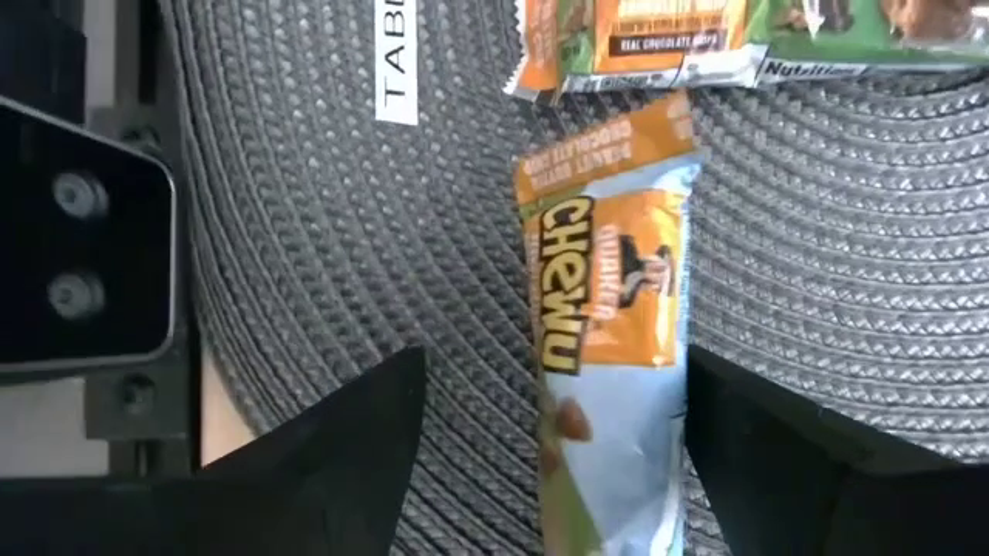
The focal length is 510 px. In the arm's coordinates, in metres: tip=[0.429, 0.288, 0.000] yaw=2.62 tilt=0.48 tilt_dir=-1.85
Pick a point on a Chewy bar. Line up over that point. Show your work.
Chewy bar: at (606, 326)
Going straight down, the gripper lands at: (546, 365)
Offset right in the image ≈ 0.011 m
Offset up in the image ≈ 0.009 m
Image right, in the arm's axes = (cos(yaw), sin(yaw)) = (cos(2.62), sin(2.62)) = (-0.867, 0.498)
Image up, in the arm's axes = (-sin(yaw), cos(yaw)) = (-0.498, -0.867)
Move = offset right * image right + offset up * image up = 0.011 * (-0.867, 0.498) + 0.009 * (-0.498, -0.867) = (-0.014, -0.002) m
Goal = tip + move = (0.429, 0.288) + (-0.014, -0.002) = (0.415, 0.286) m
Length of the move = sqrt((-0.014)^2 + (-0.002)^2) = 0.014 m
Lined up already (within 0.02 m)? 0.014 < 0.02, so yes
